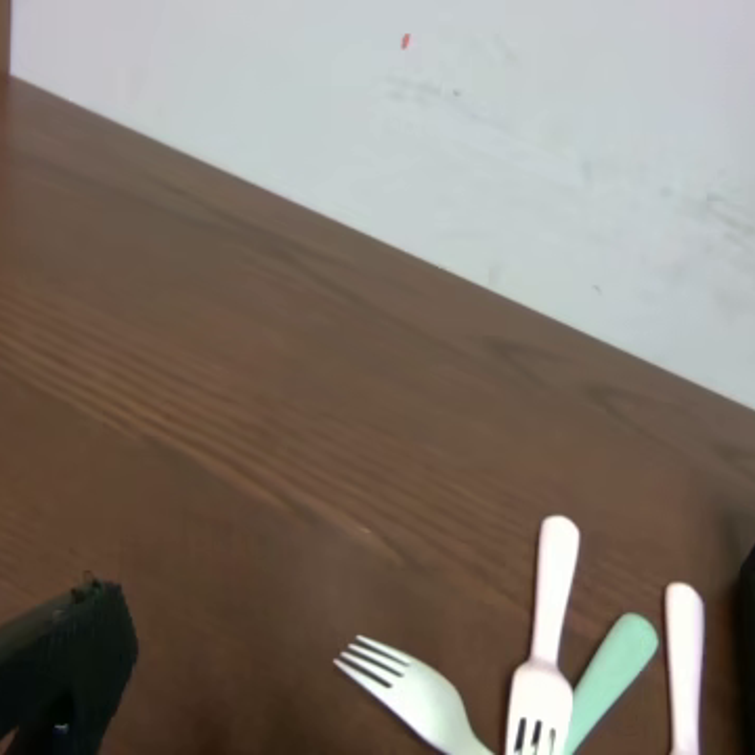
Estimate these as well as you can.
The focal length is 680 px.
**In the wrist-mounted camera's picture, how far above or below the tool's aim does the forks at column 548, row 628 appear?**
down 18.4 cm

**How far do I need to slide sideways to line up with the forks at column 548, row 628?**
right 5.1 cm

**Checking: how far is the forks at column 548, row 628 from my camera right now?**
approx. 33.3 cm

